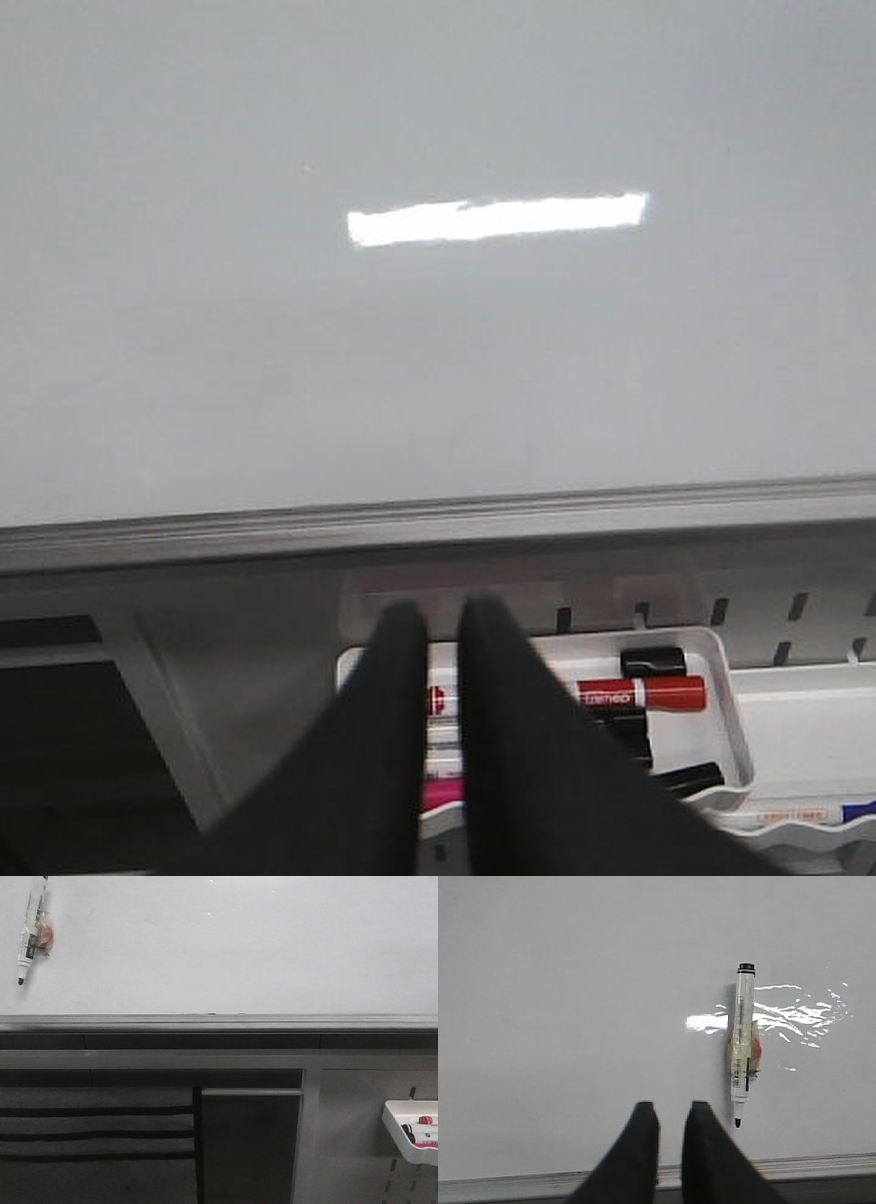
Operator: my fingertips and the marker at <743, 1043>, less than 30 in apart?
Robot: Yes
